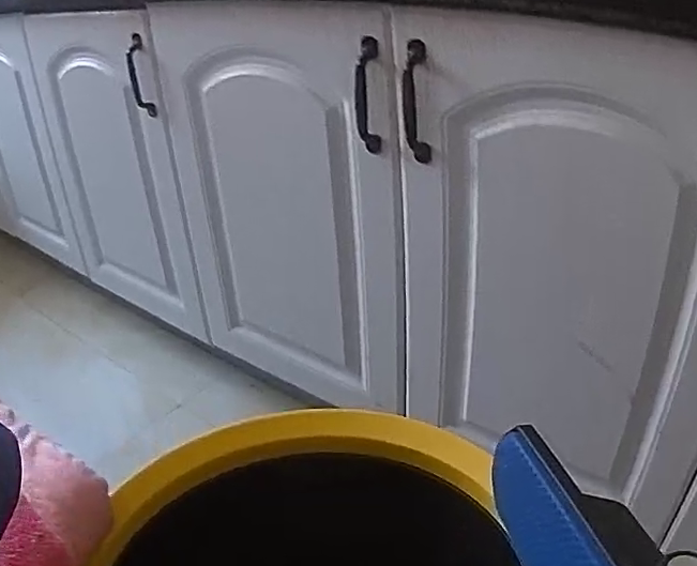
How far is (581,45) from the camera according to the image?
50.4 centimetres

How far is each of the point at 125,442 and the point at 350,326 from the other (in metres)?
0.496

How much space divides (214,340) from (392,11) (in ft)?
2.305

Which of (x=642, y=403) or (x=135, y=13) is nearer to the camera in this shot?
(x=642, y=403)

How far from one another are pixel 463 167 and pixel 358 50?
0.529ft

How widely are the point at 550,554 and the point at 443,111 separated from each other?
22.63 inches

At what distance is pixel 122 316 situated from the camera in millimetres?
1394

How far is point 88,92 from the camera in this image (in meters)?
1.006

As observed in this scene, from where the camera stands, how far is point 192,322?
1.153 m

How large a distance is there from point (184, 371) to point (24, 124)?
615mm

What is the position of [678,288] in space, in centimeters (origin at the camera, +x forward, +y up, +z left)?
(55.7, -0.7, -30.8)

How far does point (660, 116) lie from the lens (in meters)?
0.492

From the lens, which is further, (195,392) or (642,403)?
(195,392)

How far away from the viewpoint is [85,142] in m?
1.089

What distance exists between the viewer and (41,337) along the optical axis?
1345mm

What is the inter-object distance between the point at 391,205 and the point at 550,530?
25.53 inches

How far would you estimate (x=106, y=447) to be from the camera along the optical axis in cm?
108.3

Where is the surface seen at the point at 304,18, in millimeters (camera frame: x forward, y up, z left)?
(669, 285, 42)

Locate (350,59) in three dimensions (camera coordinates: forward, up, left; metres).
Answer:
(0.662, 0.234, -0.006)

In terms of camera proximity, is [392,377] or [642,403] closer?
[642,403]

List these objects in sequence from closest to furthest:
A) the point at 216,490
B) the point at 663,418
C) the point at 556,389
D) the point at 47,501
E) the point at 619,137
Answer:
the point at 47,501
the point at 216,490
the point at 619,137
the point at 663,418
the point at 556,389

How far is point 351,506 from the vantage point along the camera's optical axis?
16.50 inches

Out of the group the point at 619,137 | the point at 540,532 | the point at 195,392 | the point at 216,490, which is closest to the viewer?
the point at 540,532
